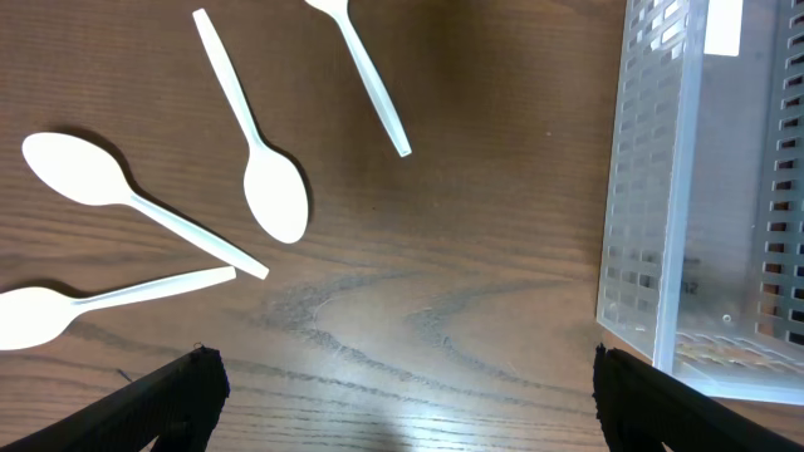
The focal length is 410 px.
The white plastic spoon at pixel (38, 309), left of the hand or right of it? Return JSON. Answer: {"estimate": "left"}
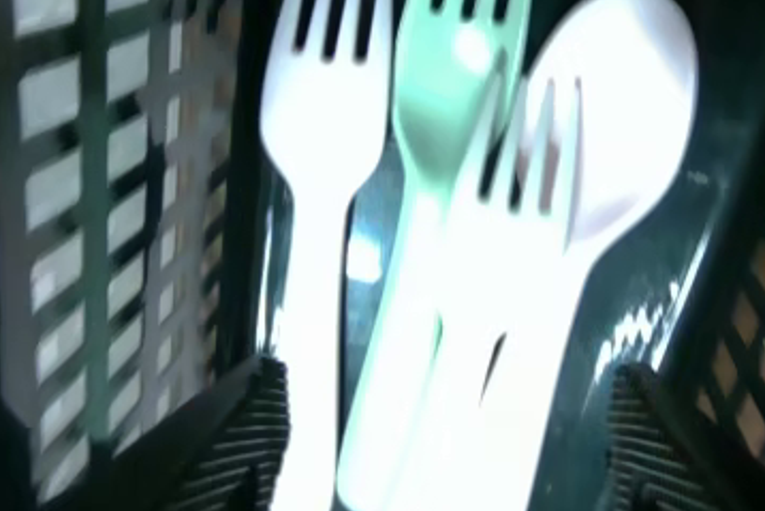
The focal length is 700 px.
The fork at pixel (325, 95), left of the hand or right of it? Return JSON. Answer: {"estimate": "left"}
